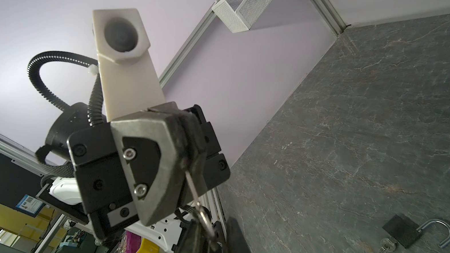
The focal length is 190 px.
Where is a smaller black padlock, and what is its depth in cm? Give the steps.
Pixel: (400, 227)
Edge pixels: (394, 239), (411, 220)
Size in the image = sqrt((411 - 394)^2 + (239 - 220)^2) = 25 px
Physical size ≈ 3.8 cm
Depth = focal length * physical size / size in the image = 190 * 3.8 / 25 = 28.9 cm
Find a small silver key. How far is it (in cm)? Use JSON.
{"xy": [388, 244], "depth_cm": 28.3}
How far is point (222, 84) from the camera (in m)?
0.71
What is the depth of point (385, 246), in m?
0.28
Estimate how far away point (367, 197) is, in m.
0.34
